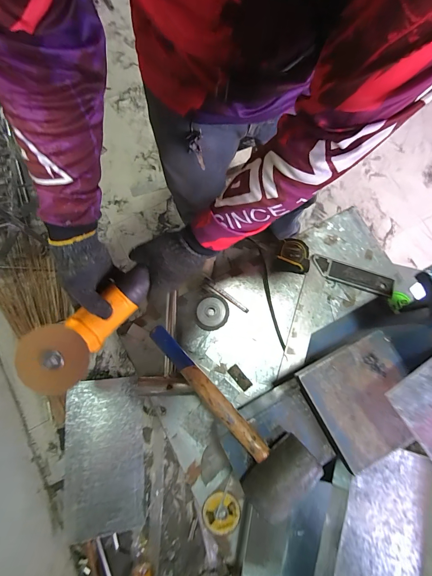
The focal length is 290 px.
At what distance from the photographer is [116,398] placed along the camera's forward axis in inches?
42.12

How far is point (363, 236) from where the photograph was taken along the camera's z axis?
0.665 meters

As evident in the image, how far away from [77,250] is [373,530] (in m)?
0.644

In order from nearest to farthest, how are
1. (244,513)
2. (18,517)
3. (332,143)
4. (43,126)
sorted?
(332,143), (43,126), (244,513), (18,517)

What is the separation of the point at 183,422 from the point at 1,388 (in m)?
0.890

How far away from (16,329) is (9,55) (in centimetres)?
96.6

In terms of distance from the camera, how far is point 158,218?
4.119 ft

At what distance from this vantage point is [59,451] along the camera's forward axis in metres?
1.026

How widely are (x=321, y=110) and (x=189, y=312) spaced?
0.449m

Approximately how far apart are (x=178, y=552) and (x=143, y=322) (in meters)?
0.878

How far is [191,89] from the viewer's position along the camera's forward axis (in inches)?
17.23

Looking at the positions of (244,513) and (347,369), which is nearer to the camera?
(347,369)

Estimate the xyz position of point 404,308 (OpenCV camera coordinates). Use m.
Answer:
(0.399, 0.043, 0.615)

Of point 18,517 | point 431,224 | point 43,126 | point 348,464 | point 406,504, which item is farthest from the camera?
point 431,224

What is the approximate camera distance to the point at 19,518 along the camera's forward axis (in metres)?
0.939

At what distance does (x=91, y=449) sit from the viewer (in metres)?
1.005

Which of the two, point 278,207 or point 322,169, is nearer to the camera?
point 322,169

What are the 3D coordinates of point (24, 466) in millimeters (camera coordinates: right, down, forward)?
(-667, 624, 1012)

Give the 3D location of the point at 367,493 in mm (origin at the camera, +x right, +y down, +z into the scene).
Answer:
(255, 347, 489)

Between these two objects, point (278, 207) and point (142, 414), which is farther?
point (142, 414)

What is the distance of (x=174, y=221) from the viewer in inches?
49.36

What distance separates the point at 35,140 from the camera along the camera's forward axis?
333 mm

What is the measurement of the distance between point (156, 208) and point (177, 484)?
1072 mm
